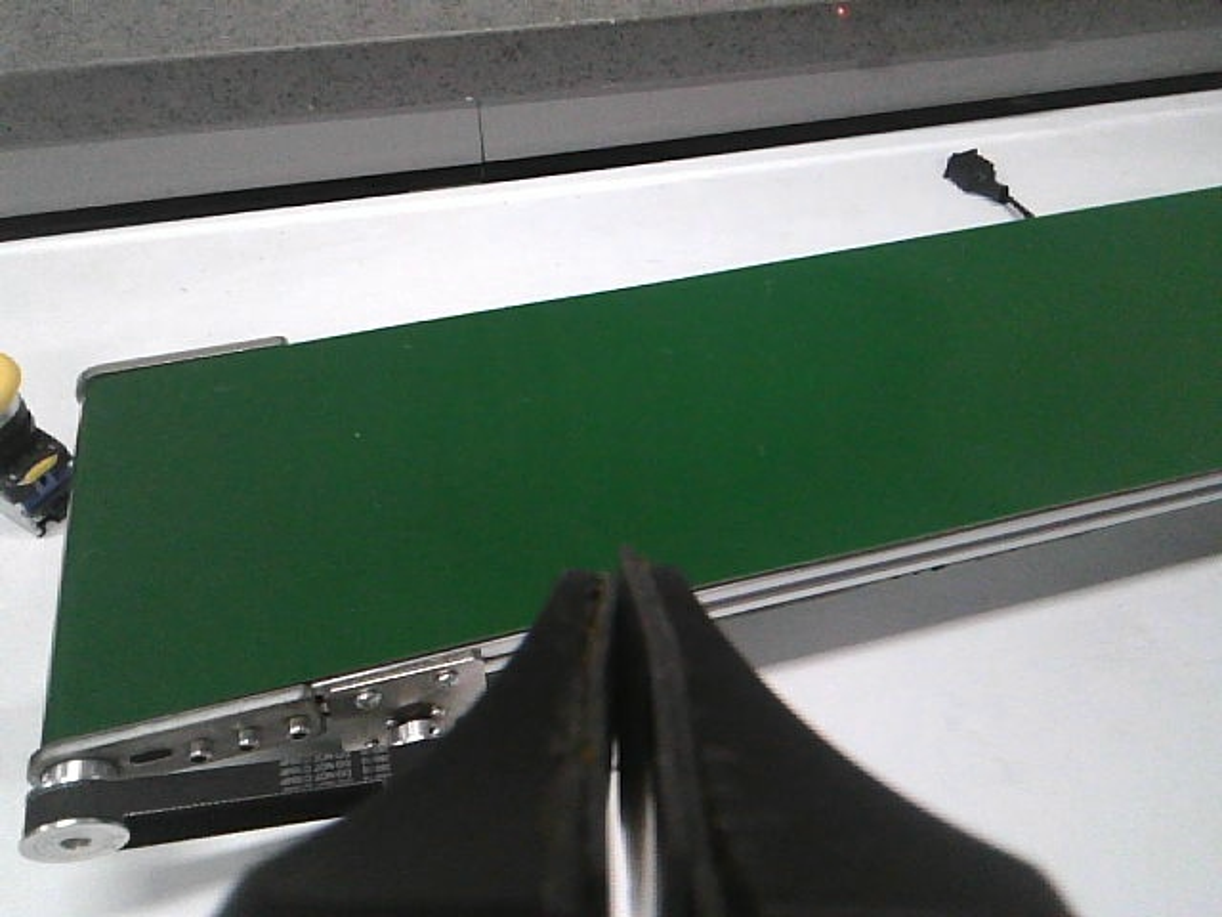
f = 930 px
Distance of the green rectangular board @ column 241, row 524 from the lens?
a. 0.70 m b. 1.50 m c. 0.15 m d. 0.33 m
d
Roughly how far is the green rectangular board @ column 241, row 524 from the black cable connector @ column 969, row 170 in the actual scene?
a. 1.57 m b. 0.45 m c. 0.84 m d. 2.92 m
b
